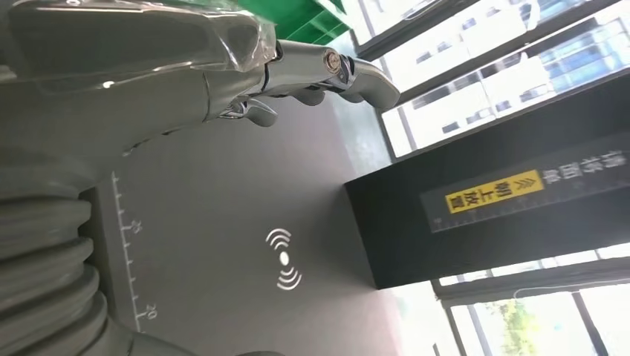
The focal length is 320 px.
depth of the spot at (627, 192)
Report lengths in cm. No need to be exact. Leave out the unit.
28
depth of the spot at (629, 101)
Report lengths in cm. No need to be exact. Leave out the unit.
28
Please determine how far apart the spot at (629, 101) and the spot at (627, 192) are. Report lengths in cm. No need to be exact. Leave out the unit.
8
